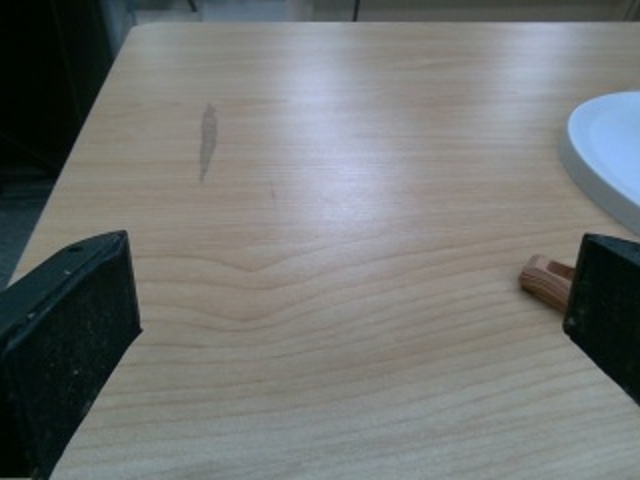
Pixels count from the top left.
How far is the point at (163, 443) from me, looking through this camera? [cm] It's roughly 12.0 centimetres from the lens.
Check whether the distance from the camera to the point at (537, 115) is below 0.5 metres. Yes
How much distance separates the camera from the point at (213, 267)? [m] I'd estimate 0.173 metres.
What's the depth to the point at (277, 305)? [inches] Approximately 6.3 inches.
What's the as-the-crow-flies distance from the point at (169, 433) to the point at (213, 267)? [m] About 0.068 metres.
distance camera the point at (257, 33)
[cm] 40.5 centimetres, roughly.
